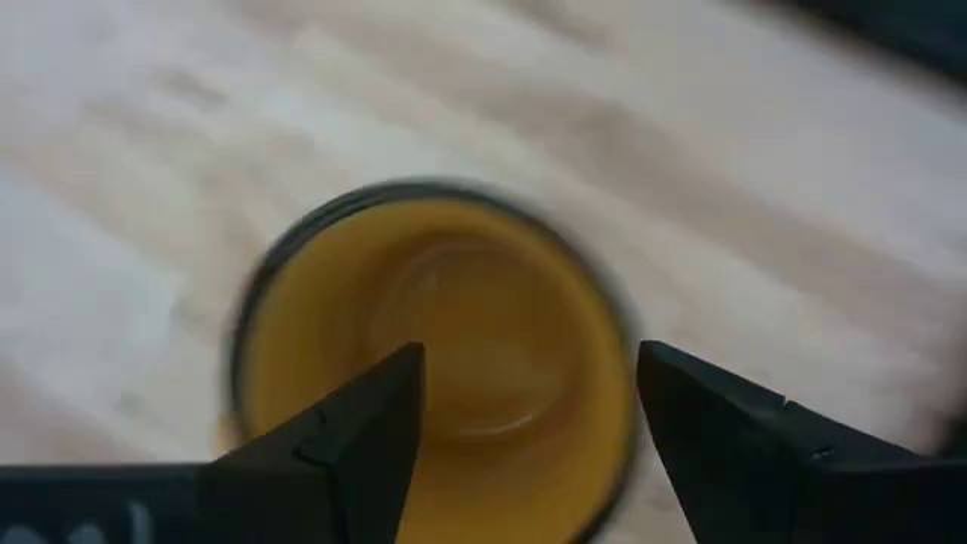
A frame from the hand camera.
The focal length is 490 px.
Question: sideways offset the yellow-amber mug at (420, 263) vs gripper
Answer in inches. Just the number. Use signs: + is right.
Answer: -1.5

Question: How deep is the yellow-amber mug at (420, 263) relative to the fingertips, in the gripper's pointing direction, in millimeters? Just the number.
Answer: 104

